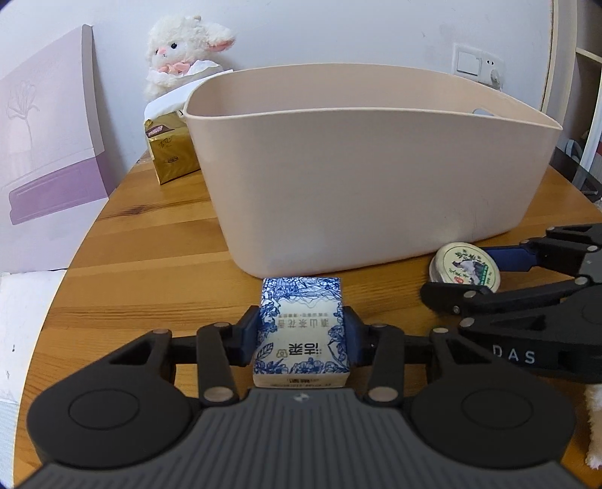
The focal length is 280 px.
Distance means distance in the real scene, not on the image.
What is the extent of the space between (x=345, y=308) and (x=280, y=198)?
2.56 inches

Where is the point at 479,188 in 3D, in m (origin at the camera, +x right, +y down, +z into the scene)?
(0.113, -0.037, 0.152)

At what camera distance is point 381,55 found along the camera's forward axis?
47.1cm

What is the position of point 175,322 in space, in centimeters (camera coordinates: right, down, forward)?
(-8.6, 5.2, 17.1)

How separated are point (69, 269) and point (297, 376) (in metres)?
0.25

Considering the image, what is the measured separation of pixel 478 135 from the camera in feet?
0.40

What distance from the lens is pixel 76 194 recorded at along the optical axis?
44.9 centimetres

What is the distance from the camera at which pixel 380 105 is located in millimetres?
296

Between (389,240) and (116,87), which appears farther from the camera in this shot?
(116,87)

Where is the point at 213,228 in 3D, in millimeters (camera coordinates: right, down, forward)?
(-80, -16, 244)

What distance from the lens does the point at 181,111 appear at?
0.30 m

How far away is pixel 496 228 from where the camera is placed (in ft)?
0.65

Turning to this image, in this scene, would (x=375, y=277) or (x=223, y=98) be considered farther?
(x=223, y=98)

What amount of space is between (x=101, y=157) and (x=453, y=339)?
625 millimetres

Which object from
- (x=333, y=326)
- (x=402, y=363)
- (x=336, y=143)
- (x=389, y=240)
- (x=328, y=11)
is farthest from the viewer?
(x=328, y=11)

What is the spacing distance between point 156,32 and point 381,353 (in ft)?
1.68

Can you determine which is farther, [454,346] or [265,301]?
[265,301]

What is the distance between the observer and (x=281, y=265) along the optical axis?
174 mm

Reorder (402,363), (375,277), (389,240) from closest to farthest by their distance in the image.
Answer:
(402,363) → (389,240) → (375,277)

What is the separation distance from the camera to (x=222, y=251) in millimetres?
221

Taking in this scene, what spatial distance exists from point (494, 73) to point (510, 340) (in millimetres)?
738

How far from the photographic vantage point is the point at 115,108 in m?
0.45

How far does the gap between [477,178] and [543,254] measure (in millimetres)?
75
